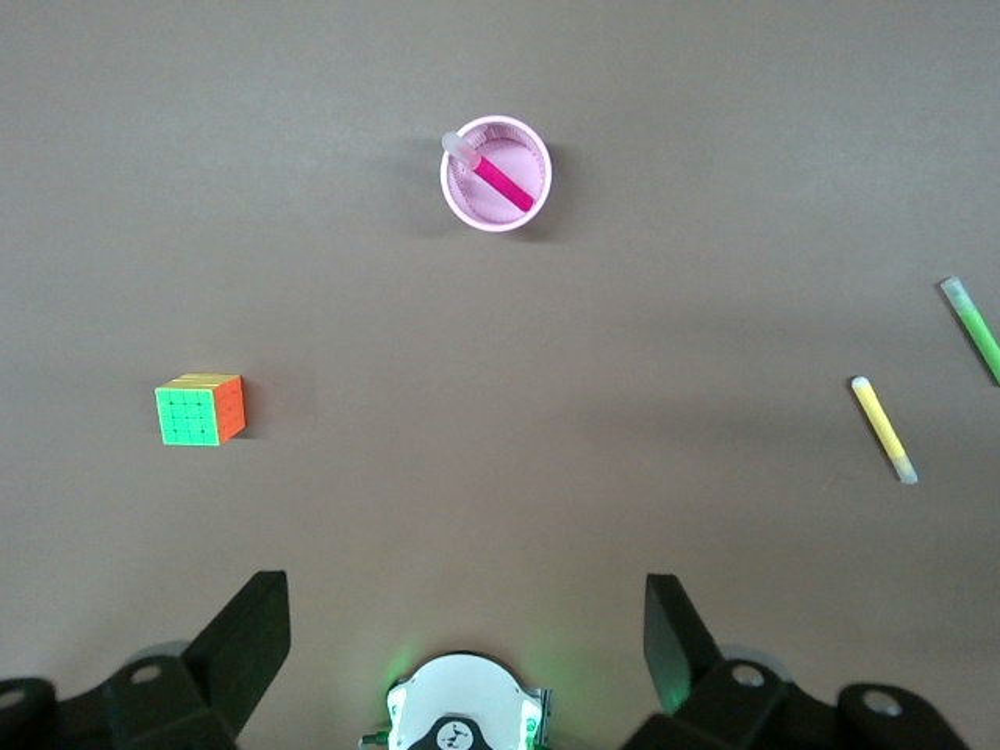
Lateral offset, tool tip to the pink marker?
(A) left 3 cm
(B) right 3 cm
A

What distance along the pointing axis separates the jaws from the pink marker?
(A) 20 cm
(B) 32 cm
B

